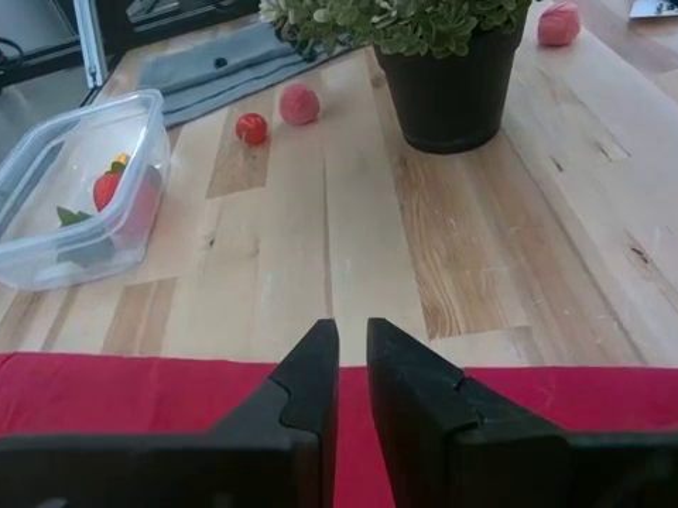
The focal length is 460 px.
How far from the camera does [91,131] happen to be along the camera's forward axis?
0.370 m

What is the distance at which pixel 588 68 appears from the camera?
339mm

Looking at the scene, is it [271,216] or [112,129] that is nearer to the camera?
[271,216]

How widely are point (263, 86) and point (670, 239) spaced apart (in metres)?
0.346

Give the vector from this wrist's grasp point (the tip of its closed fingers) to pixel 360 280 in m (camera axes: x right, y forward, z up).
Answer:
(0.008, 0.136, 0.005)

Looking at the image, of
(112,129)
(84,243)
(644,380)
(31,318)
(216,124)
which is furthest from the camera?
(216,124)

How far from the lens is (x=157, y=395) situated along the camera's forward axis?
0.206 m

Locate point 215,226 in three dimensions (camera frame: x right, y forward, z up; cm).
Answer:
(-8.3, 30.3, 1.8)

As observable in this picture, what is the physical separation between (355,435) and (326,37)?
0.579 ft

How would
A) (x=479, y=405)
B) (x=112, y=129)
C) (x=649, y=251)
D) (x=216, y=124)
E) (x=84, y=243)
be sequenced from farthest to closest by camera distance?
(x=216, y=124) → (x=112, y=129) → (x=84, y=243) → (x=649, y=251) → (x=479, y=405)

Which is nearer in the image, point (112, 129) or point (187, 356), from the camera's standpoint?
point (187, 356)

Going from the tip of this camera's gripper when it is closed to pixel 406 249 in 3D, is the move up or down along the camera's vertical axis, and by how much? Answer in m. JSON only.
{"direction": "up", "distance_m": 0.022}

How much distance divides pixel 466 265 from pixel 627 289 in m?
0.069

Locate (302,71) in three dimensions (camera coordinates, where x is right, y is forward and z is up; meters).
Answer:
(-0.036, 0.443, 0.177)

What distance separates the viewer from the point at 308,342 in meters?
0.091

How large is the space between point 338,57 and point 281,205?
220 mm

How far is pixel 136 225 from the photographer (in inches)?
11.08

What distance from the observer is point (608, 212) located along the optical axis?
0.242m

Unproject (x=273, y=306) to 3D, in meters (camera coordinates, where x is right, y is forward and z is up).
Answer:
(-0.036, 0.244, -0.028)

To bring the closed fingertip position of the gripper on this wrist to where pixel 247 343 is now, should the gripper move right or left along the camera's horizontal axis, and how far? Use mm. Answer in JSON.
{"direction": "left", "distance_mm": 49}

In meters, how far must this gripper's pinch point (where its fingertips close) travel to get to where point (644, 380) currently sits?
0.129

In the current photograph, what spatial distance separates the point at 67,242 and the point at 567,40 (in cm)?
38.4

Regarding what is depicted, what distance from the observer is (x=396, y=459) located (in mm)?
84

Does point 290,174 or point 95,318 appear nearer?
point 95,318

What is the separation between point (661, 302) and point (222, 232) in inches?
9.29

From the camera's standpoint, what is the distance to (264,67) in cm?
46.4

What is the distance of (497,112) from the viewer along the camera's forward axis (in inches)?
11.47
